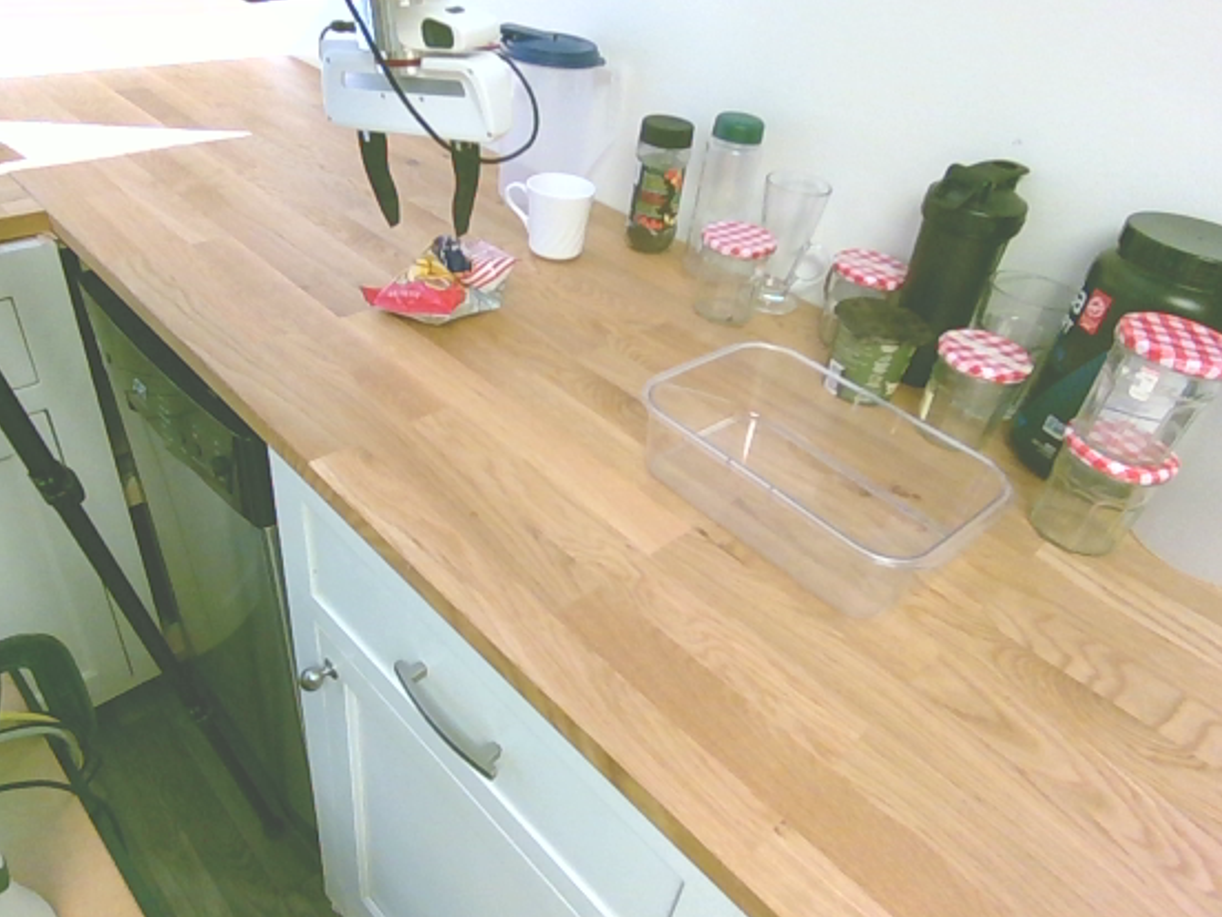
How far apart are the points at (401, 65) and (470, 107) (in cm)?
7.2
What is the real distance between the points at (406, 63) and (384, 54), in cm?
2.3
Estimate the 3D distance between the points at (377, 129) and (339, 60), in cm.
6.8
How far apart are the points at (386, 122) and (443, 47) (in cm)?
11.2
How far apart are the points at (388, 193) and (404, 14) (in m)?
0.188
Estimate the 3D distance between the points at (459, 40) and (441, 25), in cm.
2.0
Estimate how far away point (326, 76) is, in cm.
83.0
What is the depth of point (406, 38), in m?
0.746
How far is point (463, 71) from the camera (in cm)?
75.5
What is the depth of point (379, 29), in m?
0.748
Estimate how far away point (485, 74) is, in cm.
75.3
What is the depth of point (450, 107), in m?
0.785
